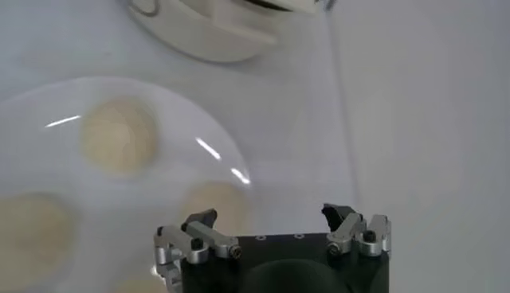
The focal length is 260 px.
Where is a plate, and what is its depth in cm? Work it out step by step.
Position in the image: (121, 205)
Edge pixels: (90, 77), (145, 253)
Span in pixels = sqrt((145 - 90)^2 + (253 - 77)^2) = 184 px
Actual span ≈ 20.8 cm
Distance = focal length * actual span / span in pixels = 260 * 20.8 / 184 = 29.4 cm
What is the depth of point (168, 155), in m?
0.336
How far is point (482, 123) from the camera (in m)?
0.358
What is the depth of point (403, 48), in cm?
46.4
